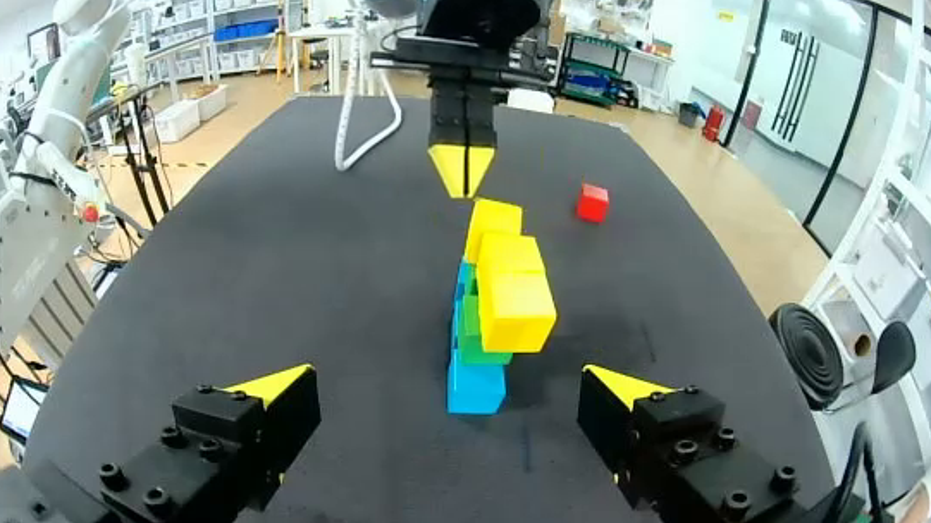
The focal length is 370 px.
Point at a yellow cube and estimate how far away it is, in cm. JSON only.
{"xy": [517, 312], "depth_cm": 16.1}
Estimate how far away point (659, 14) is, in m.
3.39
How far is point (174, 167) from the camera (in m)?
1.85
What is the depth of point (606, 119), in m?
3.29
